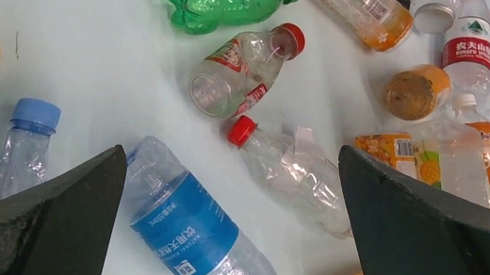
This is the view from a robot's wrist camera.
Question: Robot gripper fingers open to 10 cm: is the dark blue label at column 188, row 231 narrow enough to fit between them? (Y/N)
Answer: Y

Question: Using the blue cap at column 31, row 110 as the anchor, say whether the dark blue label at column 188, row 231 is right or left of it in the image.
Answer: right

Question: If someone slid the blue cap at column 31, row 110 over to the dark blue label at column 188, row 231, would it travel up or down in the frame?
Answer: down

